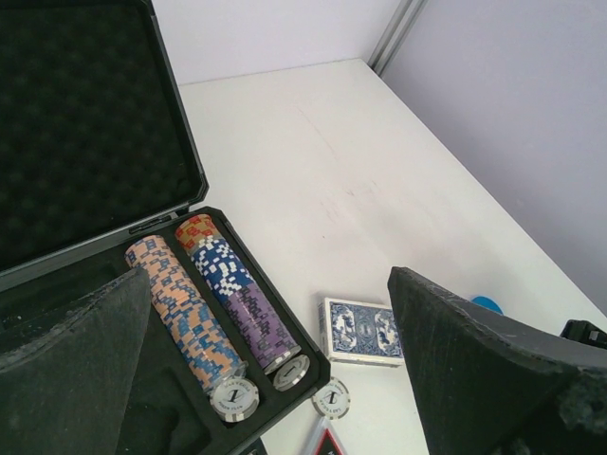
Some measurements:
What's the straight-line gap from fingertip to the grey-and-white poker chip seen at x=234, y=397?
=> 21.9 centimeters
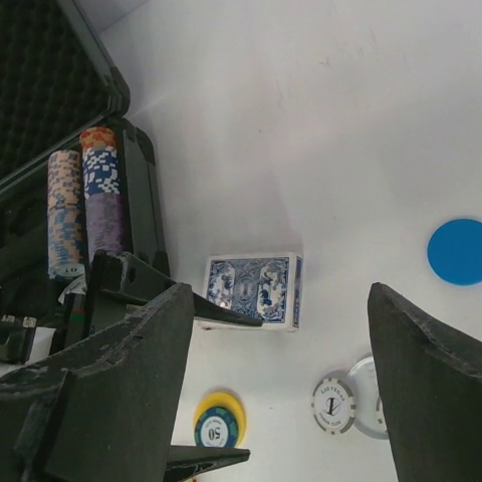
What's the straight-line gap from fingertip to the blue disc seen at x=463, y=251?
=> 21.6 centimeters
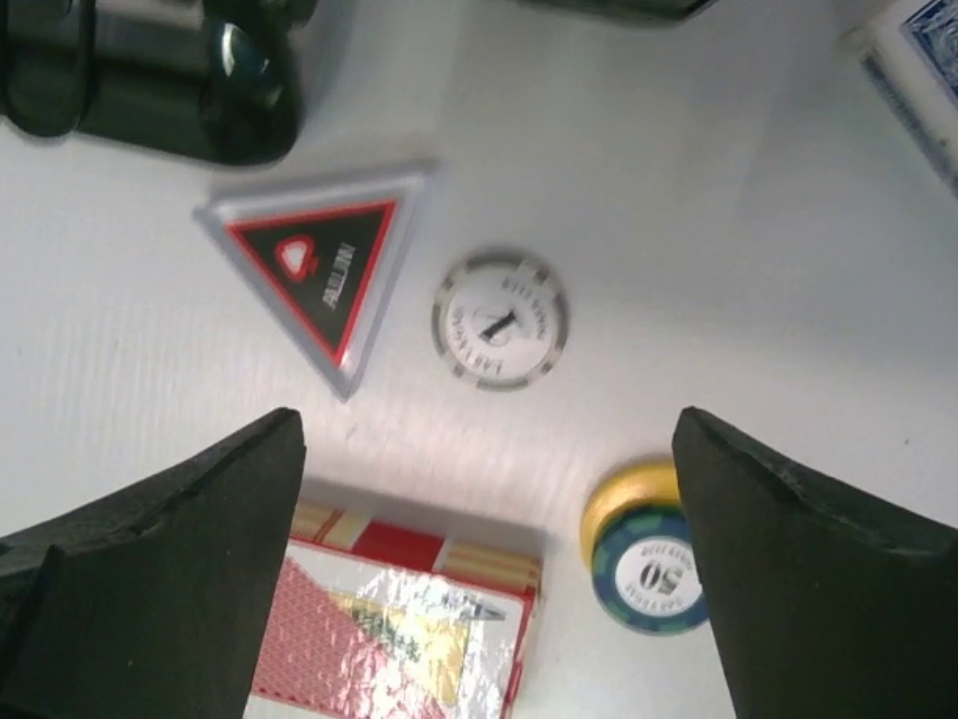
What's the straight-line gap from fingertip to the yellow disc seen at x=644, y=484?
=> 7.2 centimeters
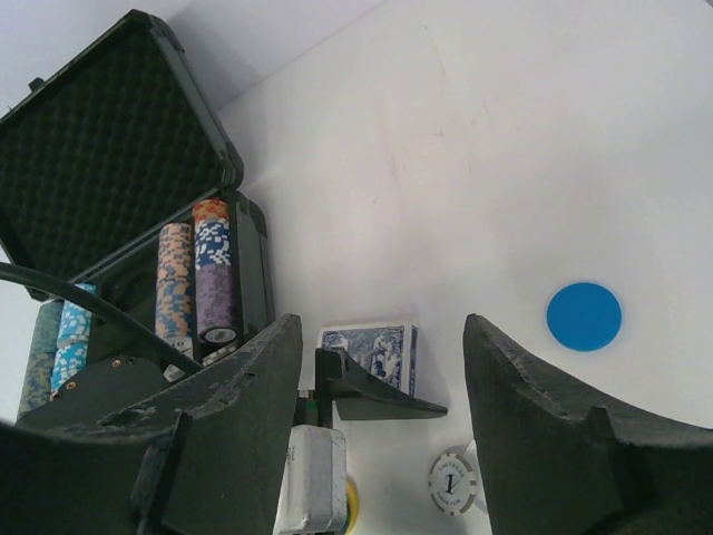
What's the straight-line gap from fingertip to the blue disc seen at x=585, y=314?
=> 24.0 centimeters
